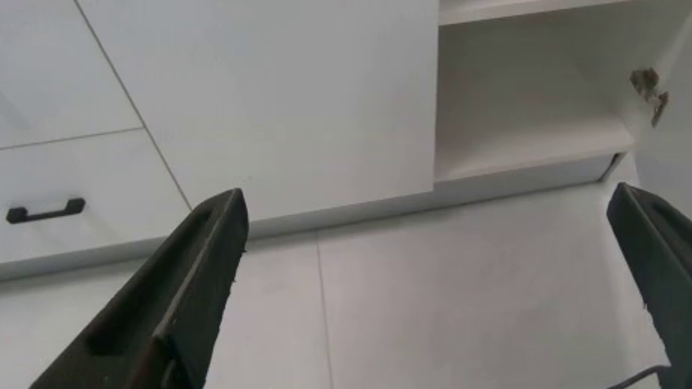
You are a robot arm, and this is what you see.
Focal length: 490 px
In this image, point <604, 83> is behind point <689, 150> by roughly 18.0cm.
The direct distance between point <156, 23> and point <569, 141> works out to 68.2cm.
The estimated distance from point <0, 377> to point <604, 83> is 116.5cm.
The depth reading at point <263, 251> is 93.2cm.
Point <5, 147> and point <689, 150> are 98.1cm apart.
